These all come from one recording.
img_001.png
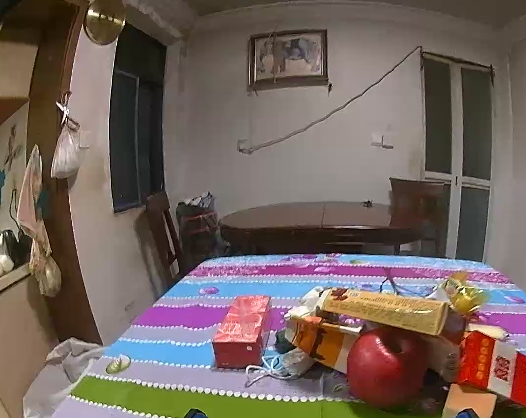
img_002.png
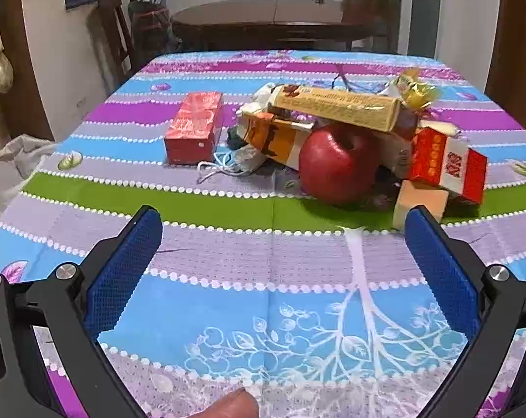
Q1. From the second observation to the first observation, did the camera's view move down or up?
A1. Up

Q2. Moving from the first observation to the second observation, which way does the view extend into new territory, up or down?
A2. Down

